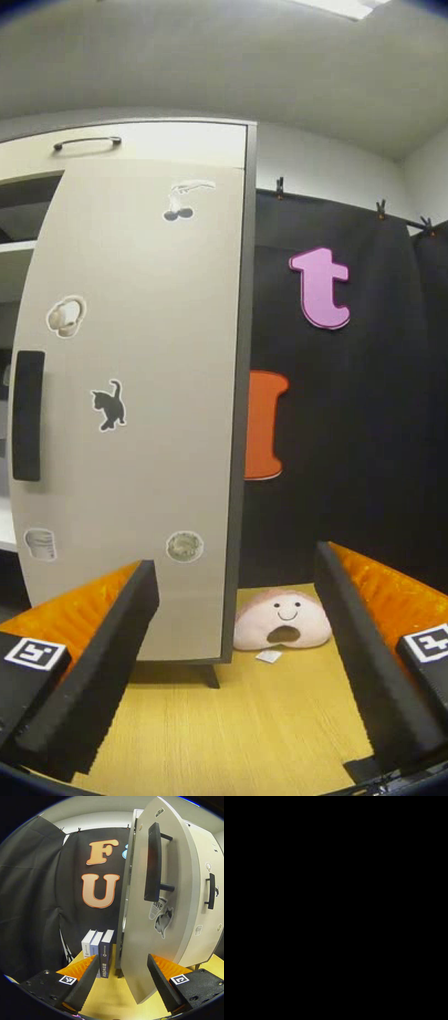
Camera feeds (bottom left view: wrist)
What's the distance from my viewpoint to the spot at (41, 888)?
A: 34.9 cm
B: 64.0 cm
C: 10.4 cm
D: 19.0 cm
B

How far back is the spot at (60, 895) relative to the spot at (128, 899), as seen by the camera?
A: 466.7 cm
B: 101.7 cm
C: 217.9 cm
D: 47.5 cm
D

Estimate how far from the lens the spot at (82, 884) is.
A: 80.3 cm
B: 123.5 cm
A

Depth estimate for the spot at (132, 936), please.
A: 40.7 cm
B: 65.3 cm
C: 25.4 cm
C

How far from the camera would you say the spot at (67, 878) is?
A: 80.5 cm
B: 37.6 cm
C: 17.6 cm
A

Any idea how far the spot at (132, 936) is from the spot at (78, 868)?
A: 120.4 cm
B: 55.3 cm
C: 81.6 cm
C

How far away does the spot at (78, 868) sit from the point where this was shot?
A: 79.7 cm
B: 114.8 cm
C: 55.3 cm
A

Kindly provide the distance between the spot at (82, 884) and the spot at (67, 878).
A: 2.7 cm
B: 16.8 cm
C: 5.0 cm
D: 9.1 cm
B

